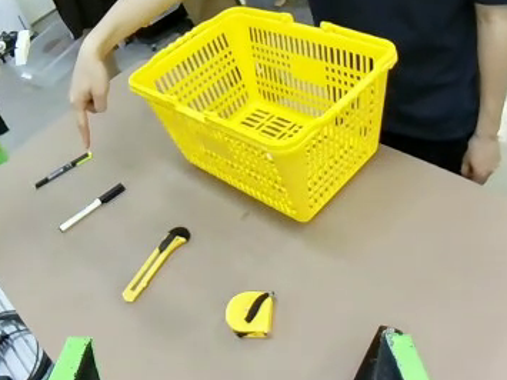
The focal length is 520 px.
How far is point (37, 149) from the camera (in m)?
1.090
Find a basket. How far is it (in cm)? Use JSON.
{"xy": [269, 100], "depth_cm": 95.4}
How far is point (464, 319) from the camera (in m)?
0.575
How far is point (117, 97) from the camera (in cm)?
114.7
